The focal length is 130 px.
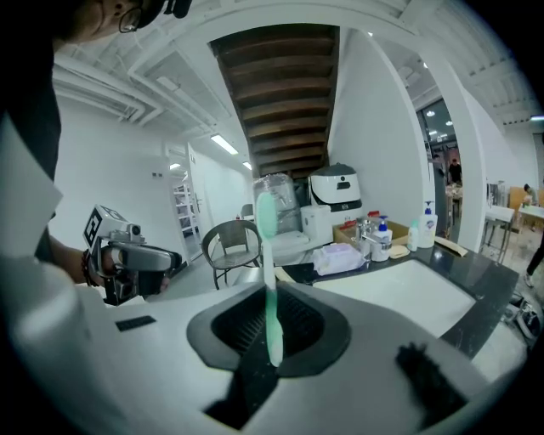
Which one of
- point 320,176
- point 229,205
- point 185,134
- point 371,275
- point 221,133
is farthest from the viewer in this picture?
point 229,205

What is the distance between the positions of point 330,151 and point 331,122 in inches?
23.23

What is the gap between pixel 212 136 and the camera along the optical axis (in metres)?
2.162

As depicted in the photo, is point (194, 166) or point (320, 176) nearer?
point (320, 176)

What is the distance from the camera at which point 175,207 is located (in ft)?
5.878

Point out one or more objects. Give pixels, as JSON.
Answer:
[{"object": "upright toothbrush", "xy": [269, 255]}]

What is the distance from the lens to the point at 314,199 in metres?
1.455

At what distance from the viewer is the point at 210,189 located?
2.805 meters

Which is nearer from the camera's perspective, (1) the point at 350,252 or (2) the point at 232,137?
(1) the point at 350,252

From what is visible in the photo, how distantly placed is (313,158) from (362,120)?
1247 mm

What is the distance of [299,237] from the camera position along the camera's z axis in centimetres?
111.0

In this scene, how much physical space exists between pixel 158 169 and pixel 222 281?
1855 millimetres

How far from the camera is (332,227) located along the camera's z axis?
113.3 centimetres

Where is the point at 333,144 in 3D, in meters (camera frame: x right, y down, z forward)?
(0.977, -1.182, 1.813)

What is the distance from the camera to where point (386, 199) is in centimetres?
96.8

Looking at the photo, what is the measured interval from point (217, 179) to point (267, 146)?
1.903 metres

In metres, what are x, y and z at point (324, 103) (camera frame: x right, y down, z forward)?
(0.676, -1.524, 1.307)

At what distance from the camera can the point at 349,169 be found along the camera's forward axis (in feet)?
4.147
